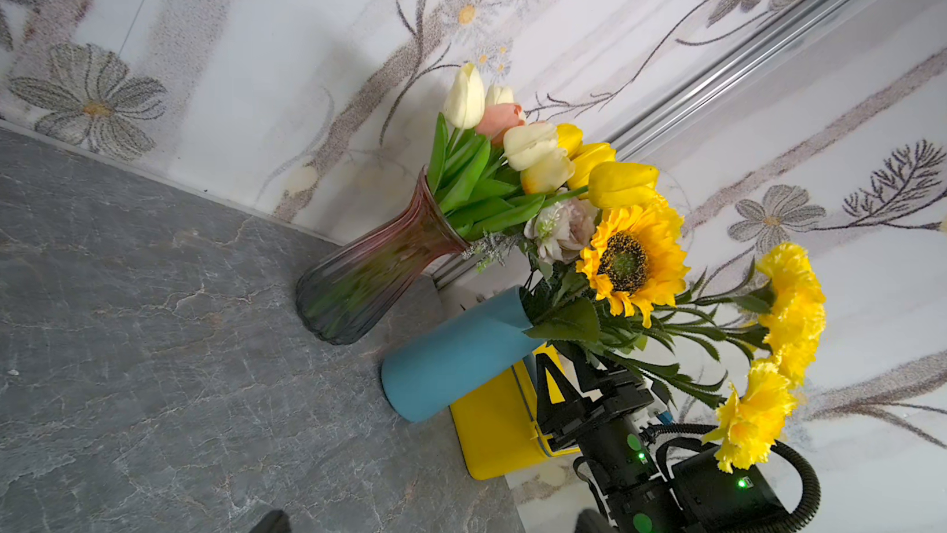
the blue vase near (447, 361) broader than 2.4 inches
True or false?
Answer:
true
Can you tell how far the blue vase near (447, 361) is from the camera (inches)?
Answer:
~18.3 inches
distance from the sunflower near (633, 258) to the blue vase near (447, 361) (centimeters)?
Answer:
~22.9 centimeters
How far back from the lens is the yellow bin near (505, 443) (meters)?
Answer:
~0.543 meters
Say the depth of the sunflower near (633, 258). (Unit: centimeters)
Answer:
~31.2 centimeters
